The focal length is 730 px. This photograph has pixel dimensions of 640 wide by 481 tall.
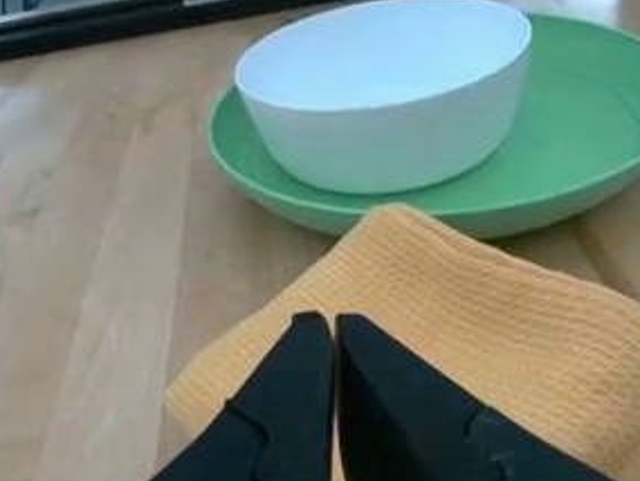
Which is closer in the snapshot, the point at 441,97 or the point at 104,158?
the point at 441,97

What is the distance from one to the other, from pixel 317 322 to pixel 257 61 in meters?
0.331

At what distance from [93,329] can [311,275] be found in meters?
0.120

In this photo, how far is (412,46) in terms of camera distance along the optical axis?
43.7 centimetres

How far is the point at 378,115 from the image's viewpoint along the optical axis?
330 millimetres

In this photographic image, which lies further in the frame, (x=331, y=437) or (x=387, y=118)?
(x=387, y=118)

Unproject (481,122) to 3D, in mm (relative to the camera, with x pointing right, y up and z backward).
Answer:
(77, 57, -356)

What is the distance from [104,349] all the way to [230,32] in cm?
42.0

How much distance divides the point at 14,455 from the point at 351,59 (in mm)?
289

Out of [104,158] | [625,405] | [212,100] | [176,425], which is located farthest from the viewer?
[212,100]

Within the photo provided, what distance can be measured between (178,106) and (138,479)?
1.111ft

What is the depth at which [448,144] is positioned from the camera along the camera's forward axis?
0.354 metres

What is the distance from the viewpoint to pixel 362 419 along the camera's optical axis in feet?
0.279

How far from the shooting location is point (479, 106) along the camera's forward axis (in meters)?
0.346

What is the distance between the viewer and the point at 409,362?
88 millimetres

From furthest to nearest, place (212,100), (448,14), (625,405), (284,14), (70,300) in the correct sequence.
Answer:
(284,14), (212,100), (448,14), (70,300), (625,405)

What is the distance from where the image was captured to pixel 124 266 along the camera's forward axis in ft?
1.221

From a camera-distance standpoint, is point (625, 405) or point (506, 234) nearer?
point (625, 405)

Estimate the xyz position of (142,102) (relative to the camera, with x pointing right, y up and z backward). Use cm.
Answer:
(-13.9, 10.8, -55.7)

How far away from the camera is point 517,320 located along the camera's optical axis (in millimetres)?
221

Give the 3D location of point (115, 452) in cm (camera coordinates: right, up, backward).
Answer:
(-7.7, -7.9, -26.9)

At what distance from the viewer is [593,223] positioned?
1.143 feet
